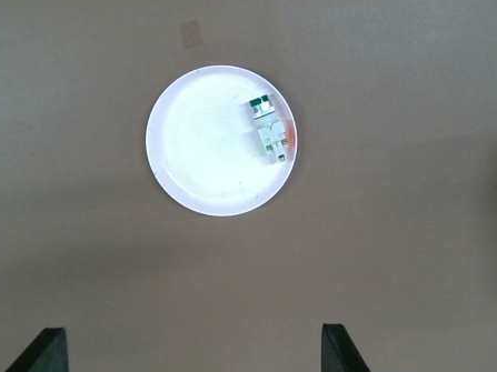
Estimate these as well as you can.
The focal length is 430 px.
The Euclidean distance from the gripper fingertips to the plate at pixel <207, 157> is 39.2 cm.
